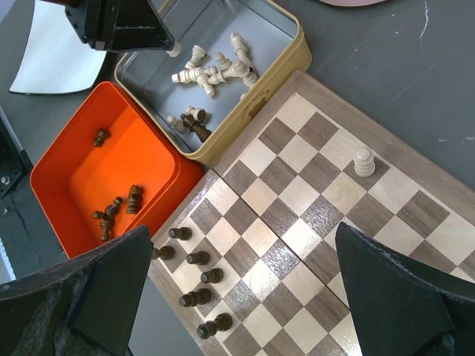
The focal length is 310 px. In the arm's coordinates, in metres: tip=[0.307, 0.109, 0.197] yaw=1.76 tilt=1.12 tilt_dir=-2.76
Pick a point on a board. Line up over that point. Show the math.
Board: pixel (265, 214)
Where the gripper would land: (305, 245)
Offset right in the picture ≈ -0.041 m
Offset up in the picture ≈ 0.031 m
Picture right, in the arm's axes = (cos(yaw), sin(yaw)) = (cos(1.76), sin(1.76)) = (-0.188, 0.982)
Picture up, in the arm's axes = (-sin(yaw), cos(yaw)) = (-0.982, -0.188)
Move = offset right · picture right + offset up · picture up = -0.041 · (-0.188, 0.982) + 0.031 · (-0.982, -0.188) = (-0.023, -0.046) m
Target = tip + move = (0.307, 0.109) + (-0.023, -0.046) = (0.284, 0.063) m
Distance to move = √((-0.023)² + (-0.046)²) = 0.051 m
Already lined up (within 0.02 m)? 0.051 ≥ 0.02, so no
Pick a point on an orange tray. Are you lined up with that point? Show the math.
Orange tray: pixel (77, 179)
Where the gripper would land: (305, 245)
Offset right in the picture ≈ -0.347 m
Offset up in the picture ≈ 0.102 m
Picture right, in the arm's axes = (cos(yaw), sin(yaw)) = (cos(1.76), sin(1.76)) = (-0.188, 0.982)
Picture up, in the arm's axes = (-sin(yaw), cos(yaw)) = (-0.982, -0.188)
Move = offset right · picture right + offset up · picture up = -0.347 · (-0.188, 0.982) + 0.102 · (-0.982, -0.188) = (-0.035, -0.360) m
Target = tip + move = (0.307, 0.109) + (-0.035, -0.360) = (0.272, -0.251) m
Distance to move = √((-0.035)² + (-0.360)²) = 0.362 m
Lined up (within 0.02 m)? 0.362 ≥ 0.02, so no
